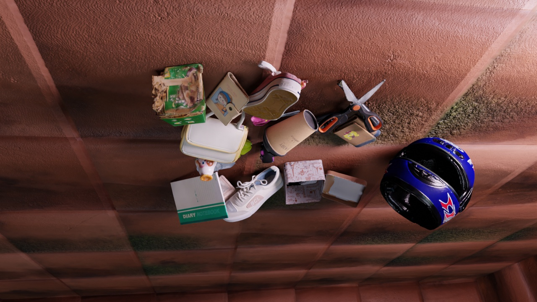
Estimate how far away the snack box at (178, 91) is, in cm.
87.1
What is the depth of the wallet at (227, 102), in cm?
90.5
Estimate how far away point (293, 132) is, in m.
0.97
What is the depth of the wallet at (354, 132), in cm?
109.4
